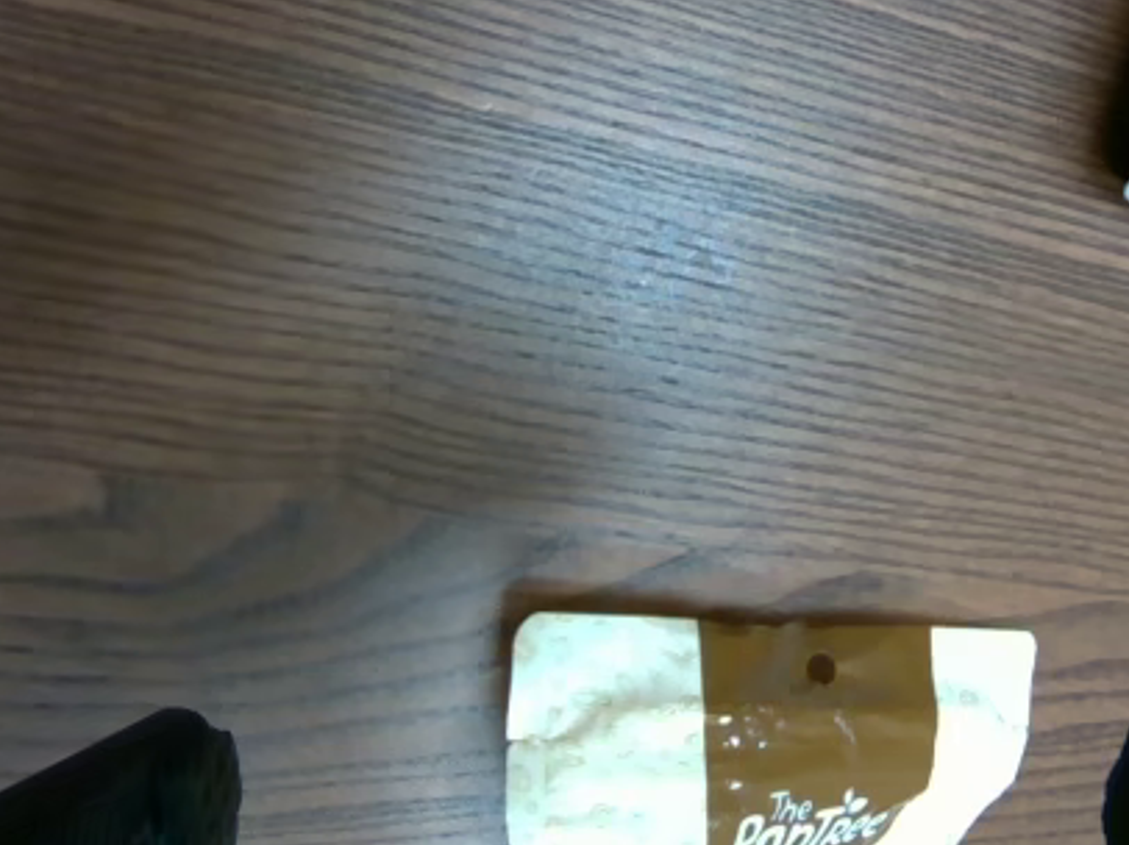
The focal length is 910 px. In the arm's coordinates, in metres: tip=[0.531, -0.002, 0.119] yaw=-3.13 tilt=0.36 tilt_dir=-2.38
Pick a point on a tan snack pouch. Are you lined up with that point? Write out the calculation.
Tan snack pouch: pixel (757, 765)
Where the gripper would land: (514, 481)
Offset right in the image ≈ 0.050 m
Offset up in the image ≈ -0.061 m
Image right, in the arm's axes = (cos(yaw), sin(yaw)) = (cos(-3.13), sin(-3.13)) = (-1.000, -0.012)
Image up, in the arm's axes = (-sin(yaw), cos(yaw)) = (0.012, -1.000)
Move = offset right × image right + offset up × image up = 0.050 × (-1.000, -0.012) + (-0.061) × (0.012, -1.000) = (-0.051, 0.060) m
Target = tip + move = (0.531, -0.002) + (-0.051, 0.060) = (0.480, 0.058) m
Distance to move = √((-0.051)² + 0.060²) = 0.079 m
Lined up (within 0.02 m)? 0.079 ≥ 0.02, so no
